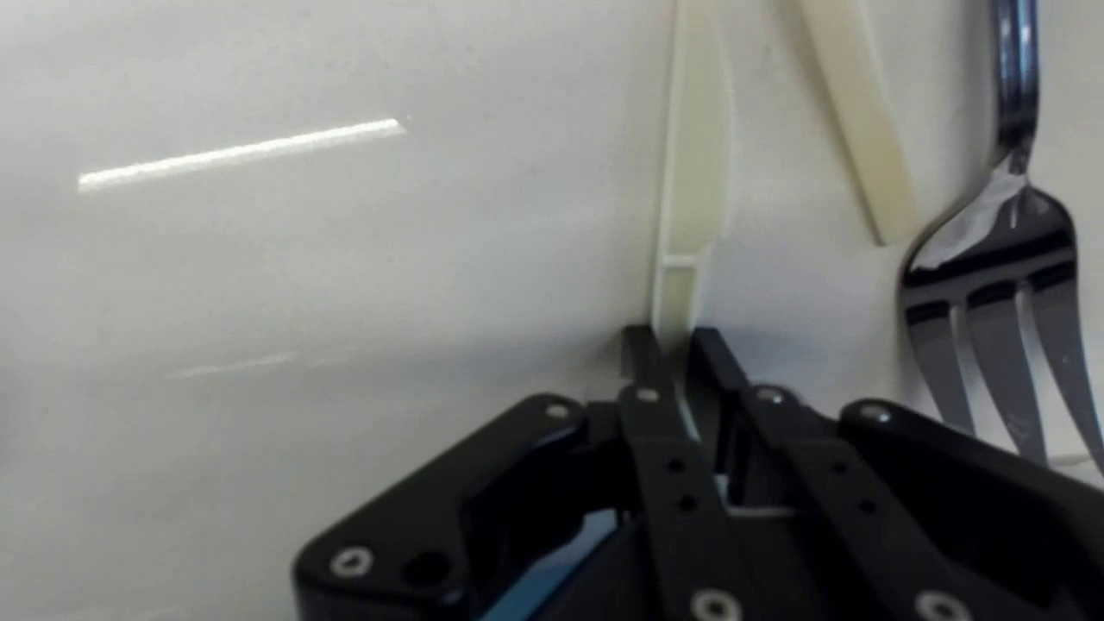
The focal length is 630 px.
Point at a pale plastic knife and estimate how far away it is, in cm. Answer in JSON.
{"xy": [694, 173], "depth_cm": 15.4}
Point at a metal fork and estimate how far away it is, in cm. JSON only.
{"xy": [993, 260], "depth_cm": 16.2}
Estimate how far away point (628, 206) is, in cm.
15.9
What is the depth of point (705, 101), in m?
0.147
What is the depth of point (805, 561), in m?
0.087
